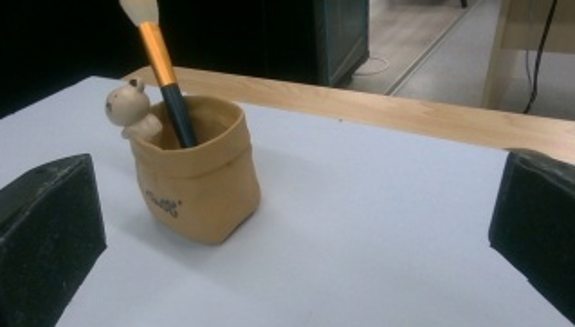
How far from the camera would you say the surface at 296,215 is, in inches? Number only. 11
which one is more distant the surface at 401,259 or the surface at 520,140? surface at 520,140
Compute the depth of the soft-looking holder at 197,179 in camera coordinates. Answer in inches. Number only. 9
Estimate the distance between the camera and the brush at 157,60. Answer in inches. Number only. 10
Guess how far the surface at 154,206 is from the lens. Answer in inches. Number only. 10
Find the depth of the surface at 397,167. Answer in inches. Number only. 12
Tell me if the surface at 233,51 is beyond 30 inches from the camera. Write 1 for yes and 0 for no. 1
